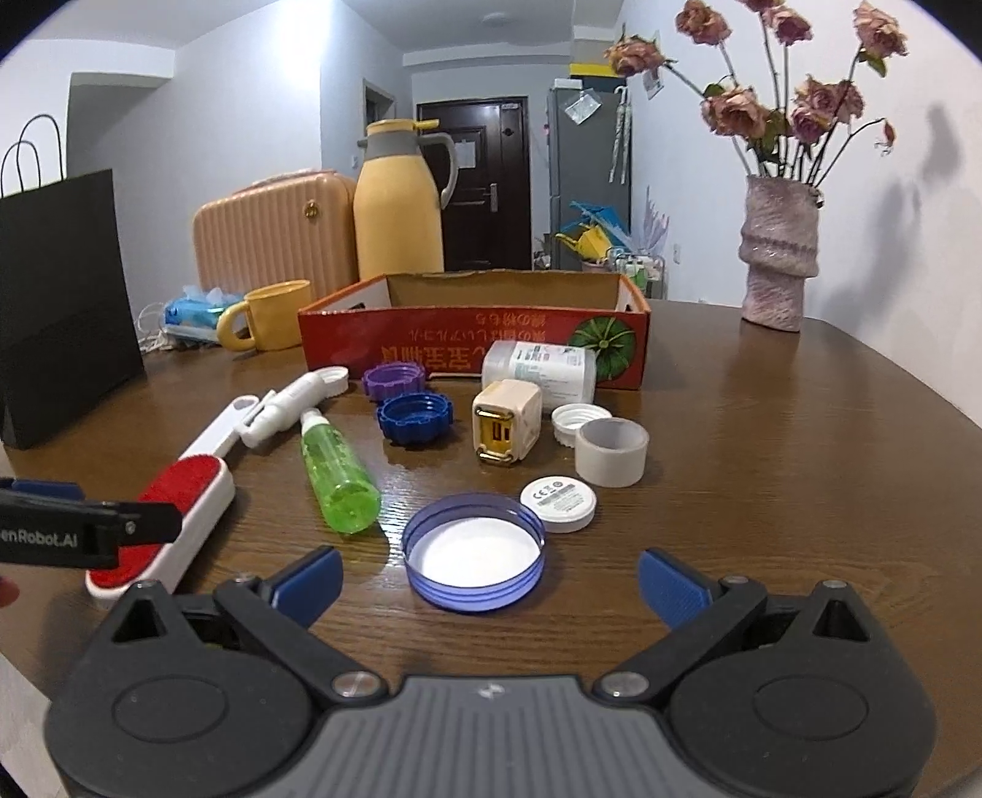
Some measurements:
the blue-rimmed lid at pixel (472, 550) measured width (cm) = 6.7
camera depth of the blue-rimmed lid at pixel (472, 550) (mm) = 216
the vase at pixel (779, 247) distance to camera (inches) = 21.0
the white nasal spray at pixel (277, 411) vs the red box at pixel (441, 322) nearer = white nasal spray
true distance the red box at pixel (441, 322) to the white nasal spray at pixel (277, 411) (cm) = 15.8
